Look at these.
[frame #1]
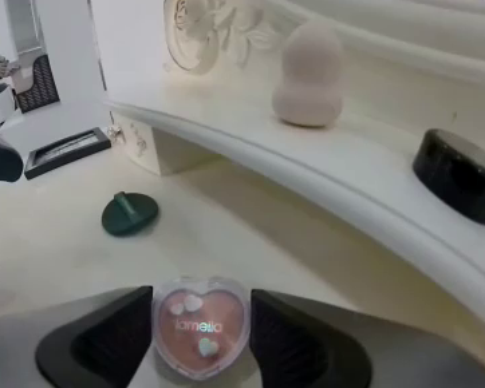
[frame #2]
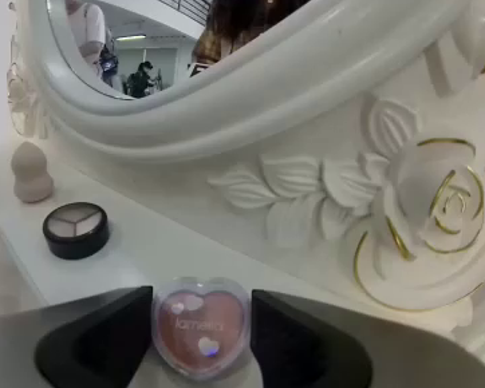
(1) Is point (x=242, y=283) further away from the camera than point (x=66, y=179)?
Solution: nope
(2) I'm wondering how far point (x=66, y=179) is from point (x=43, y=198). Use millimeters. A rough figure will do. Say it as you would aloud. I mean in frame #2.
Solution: forty-nine millimetres
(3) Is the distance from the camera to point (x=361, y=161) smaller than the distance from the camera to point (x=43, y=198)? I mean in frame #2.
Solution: yep
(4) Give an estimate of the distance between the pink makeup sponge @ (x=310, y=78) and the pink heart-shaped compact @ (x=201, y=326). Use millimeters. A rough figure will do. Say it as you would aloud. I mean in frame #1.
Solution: one hundred forty-one millimetres
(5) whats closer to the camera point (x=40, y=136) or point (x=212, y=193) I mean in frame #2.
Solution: point (x=212, y=193)
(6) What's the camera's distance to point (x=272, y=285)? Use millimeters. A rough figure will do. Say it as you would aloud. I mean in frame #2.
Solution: one hundred forty-four millimetres
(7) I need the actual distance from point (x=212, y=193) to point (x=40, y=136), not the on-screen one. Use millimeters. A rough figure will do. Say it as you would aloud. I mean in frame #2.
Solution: three hundred ten millimetres
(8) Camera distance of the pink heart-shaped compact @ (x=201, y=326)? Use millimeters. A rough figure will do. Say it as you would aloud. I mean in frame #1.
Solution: ninety-one millimetres
